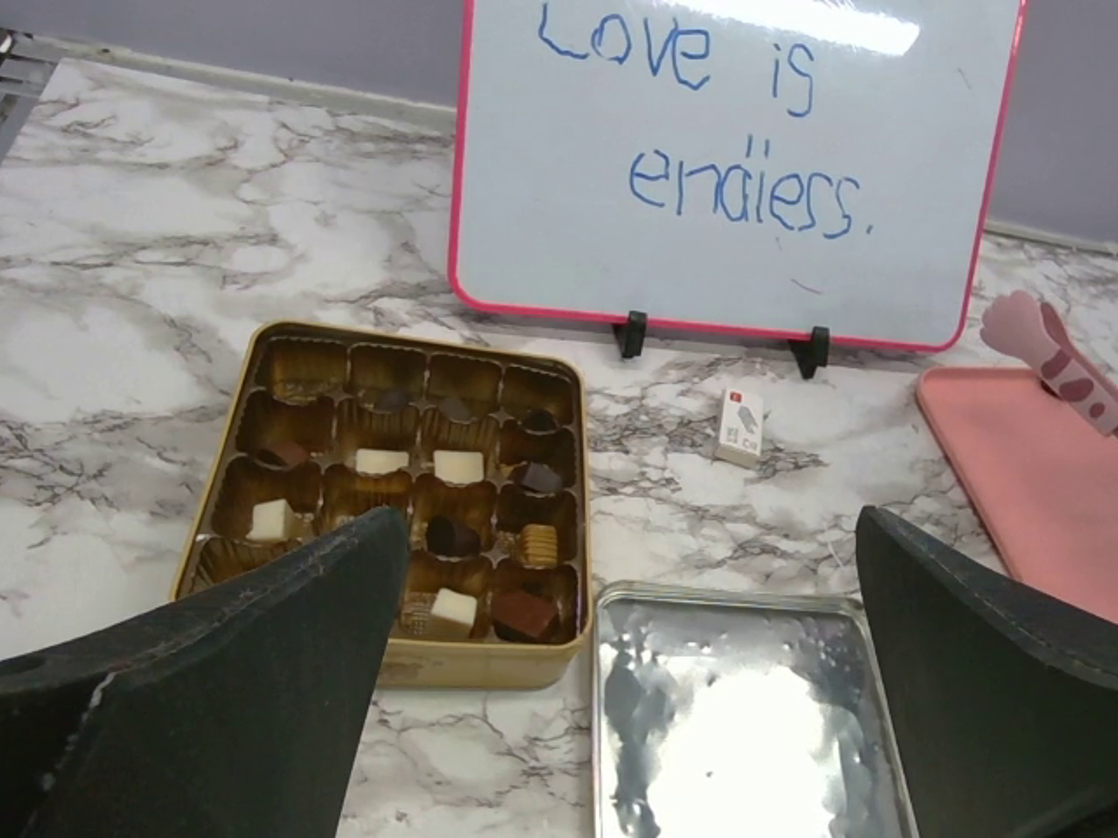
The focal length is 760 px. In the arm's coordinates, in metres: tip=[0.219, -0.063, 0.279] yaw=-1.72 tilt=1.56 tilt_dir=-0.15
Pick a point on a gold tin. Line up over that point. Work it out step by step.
Gold tin: pixel (346, 391)
Going straight down, the gripper lands at: (468, 821)
Gap right in the image ≈ -0.105 m
Gap up in the image ≈ 0.207 m
Image right, in the arm's axes = (cos(yaw), sin(yaw)) = (cos(-1.72), sin(-1.72)) = (-0.149, -0.989)
Image up, in the arm's axes = (-sin(yaw), cos(yaw)) = (0.989, -0.149)
Move = gap right · image right + gap up · image up = -0.105 · (-0.149, -0.989) + 0.207 · (0.989, -0.149) = (0.220, 0.073) m
New position = tip + move = (0.219, -0.063) + (0.220, 0.073) = (0.439, 0.010) m
Distance to move = √(0.220² + 0.073²) = 0.232 m
Lined up before the move (within 0.02 m)? 0.232 ≥ 0.02, so no
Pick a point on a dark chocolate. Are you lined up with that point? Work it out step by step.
Dark chocolate: pixel (280, 454)
Going straight down, the gripper lands at: (468, 821)
Gap right in the image ≈ -0.126 m
Gap up in the image ≈ 0.157 m
Image right, in the arm's axes = (cos(yaw), sin(yaw)) = (cos(-1.72), sin(-1.72)) = (-0.149, -0.989)
Image up, in the arm's axes = (-sin(yaw), cos(yaw)) = (0.989, -0.149)
Move = gap right · image right + gap up · image up = -0.126 · (-0.149, -0.989) + 0.157 · (0.989, -0.149) = (0.174, 0.101) m
New position = tip + move = (0.219, -0.063) + (0.174, 0.101) = (0.393, 0.038) m
Distance to move = √(0.174² + 0.101²) = 0.201 m
Lined up (within 0.02 m)? 0.201 ≥ 0.02, so no
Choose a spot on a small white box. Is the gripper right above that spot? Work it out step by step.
Small white box: pixel (738, 446)
Going straight down, the gripper lands at: (468, 821)
Gap right in the image ≈ 0.142 m
Gap up in the image ≈ 0.239 m
Image right, in the arm's axes = (cos(yaw), sin(yaw)) = (cos(-1.72), sin(-1.72)) = (-0.149, -0.989)
Image up, in the arm's axes = (-sin(yaw), cos(yaw)) = (0.989, -0.149)
Move = gap right · image right + gap up · image up = 0.142 · (-0.149, -0.989) + 0.239 · (0.989, -0.149) = (0.215, -0.176) m
New position = tip + move = (0.219, -0.063) + (0.215, -0.176) = (0.434, -0.239) m
Distance to move = √(0.215² + (-0.176)²) = 0.278 m
Lined up (within 0.02 m)? 0.278 ≥ 0.02, so no
